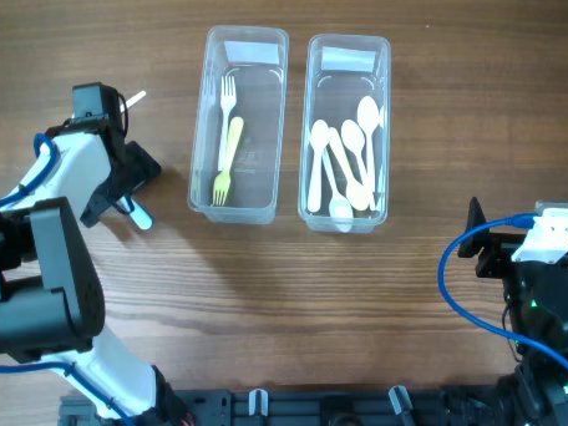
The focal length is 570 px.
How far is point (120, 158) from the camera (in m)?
0.706
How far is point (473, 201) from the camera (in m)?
0.747
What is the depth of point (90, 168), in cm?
61.5
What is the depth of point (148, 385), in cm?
67.2
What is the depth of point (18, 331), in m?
0.473
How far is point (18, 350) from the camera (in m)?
0.486
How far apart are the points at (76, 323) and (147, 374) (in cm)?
22.8
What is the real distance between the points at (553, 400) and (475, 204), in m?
0.255
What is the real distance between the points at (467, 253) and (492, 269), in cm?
3.6
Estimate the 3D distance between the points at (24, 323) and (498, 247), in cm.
50.9
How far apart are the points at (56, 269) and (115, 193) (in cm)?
36.1
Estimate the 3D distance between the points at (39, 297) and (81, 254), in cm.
4.8
